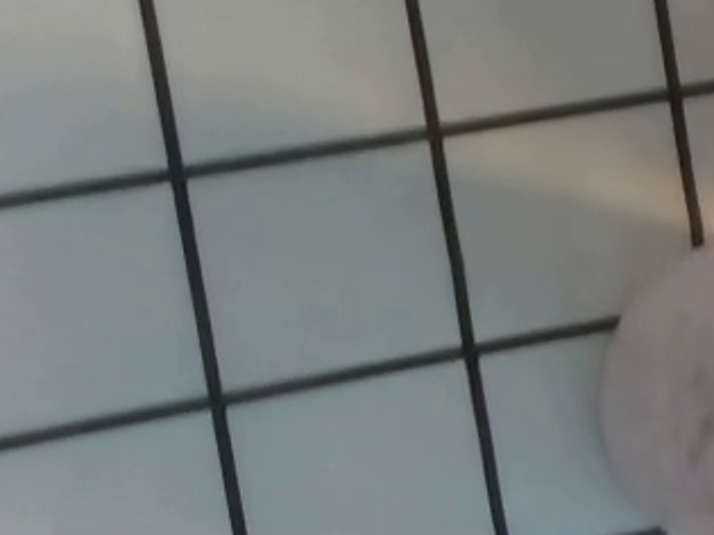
Weighing point (660, 436) against point (221, 502) for camera distance, the nearer is point (660, 436).
The estimated depth of point (323, 334) from the camera is 27.1cm.
The real-world distance between point (82, 465) and point (221, 502) is approximately 2.7cm.
From the viewpoint of this photo, point (82, 465) is 26.0cm away.
Point (499, 440) is at a depth of 27.1cm.
The photo places point (10, 132) at a depth of 26.3cm.
The distance from point (386, 300) to point (660, 436) is 6.8cm.
Relative to the camera, point (386, 300) sits at a depth of 27.4cm.
